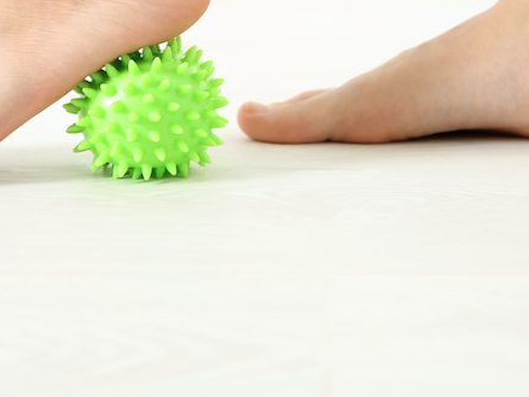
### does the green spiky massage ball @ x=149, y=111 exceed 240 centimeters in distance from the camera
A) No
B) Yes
A

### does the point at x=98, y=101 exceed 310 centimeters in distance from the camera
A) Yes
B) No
B

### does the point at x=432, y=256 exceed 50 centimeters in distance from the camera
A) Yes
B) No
A

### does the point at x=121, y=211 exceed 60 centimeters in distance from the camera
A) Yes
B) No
A

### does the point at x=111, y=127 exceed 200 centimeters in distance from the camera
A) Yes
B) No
B

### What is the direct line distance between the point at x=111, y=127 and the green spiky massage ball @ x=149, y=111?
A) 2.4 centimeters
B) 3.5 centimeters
A

